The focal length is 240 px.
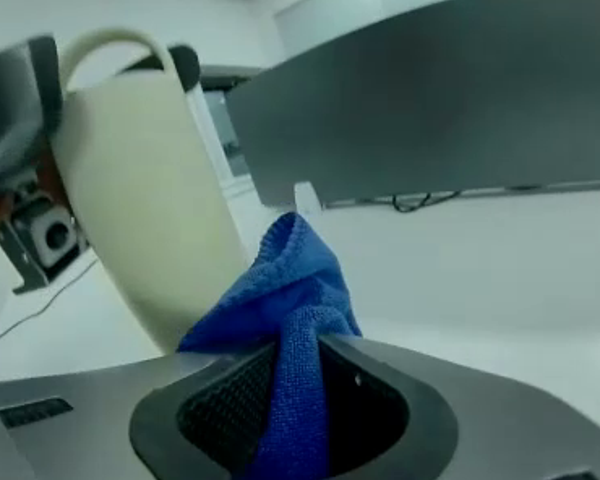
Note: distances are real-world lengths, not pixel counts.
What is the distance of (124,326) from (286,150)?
365mm

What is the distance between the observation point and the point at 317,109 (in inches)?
13.33

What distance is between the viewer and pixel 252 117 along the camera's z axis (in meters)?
0.396

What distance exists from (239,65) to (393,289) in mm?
2686

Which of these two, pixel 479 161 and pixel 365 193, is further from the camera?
pixel 365 193

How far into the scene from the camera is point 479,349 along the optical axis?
5.43 inches

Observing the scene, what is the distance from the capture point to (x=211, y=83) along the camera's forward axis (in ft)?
7.054

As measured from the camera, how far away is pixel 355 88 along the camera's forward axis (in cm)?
29.6

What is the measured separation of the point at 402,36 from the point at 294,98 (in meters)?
0.181

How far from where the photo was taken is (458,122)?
25.8 cm

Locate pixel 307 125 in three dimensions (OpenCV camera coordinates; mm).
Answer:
(12, -181, 361)

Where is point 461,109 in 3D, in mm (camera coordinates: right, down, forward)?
(203, -159, 248)

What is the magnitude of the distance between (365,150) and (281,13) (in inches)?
114.62

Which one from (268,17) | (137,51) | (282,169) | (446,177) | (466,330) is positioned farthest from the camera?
(268,17)

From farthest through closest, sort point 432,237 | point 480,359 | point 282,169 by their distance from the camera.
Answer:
point 282,169 > point 432,237 > point 480,359

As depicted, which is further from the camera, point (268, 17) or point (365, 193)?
point (268, 17)

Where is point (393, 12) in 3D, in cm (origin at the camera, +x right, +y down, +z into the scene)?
(88.0, -207.4, 162.6)

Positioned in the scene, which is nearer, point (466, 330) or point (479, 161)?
point (466, 330)

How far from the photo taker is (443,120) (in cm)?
26.6

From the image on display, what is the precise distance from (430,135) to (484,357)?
26.9cm

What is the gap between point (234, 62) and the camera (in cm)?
202.2

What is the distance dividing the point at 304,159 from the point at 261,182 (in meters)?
0.111

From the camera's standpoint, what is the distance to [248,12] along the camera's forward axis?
2104mm
